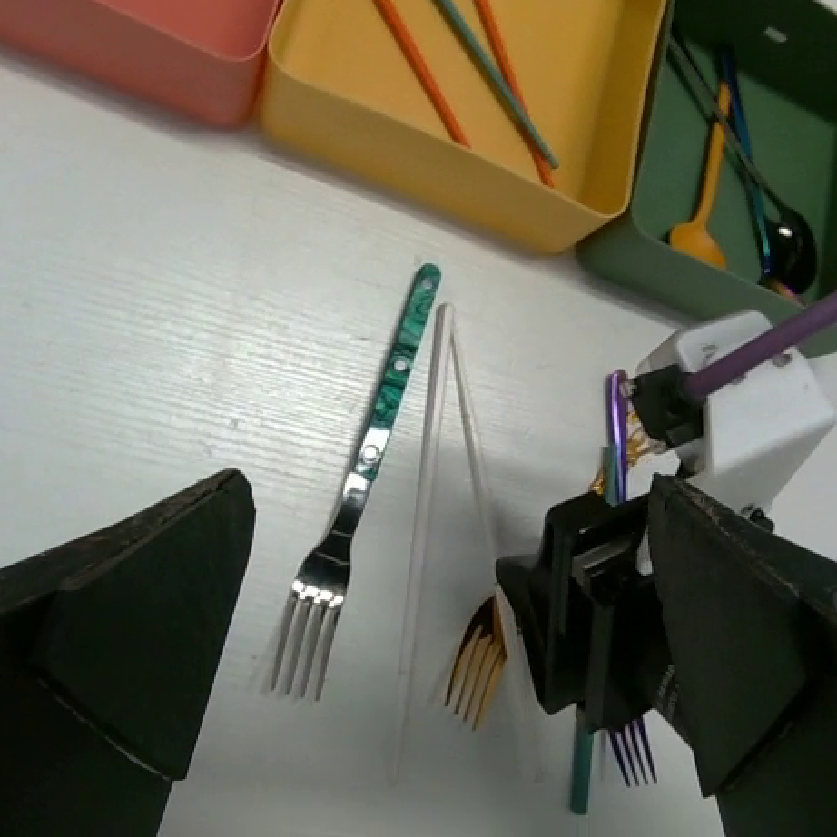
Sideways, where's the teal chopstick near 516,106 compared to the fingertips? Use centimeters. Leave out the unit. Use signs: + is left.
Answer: -2.8
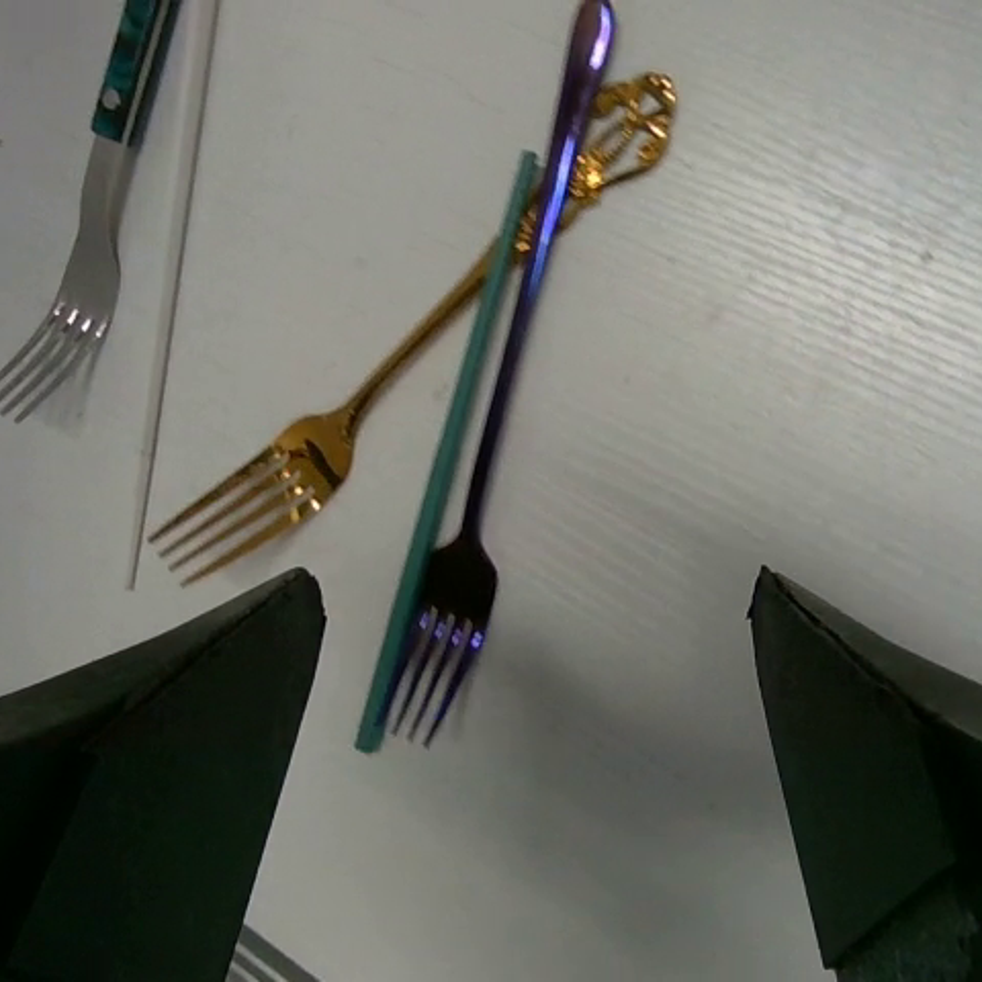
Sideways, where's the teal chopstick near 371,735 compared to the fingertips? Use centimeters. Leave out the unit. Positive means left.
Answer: 5.8
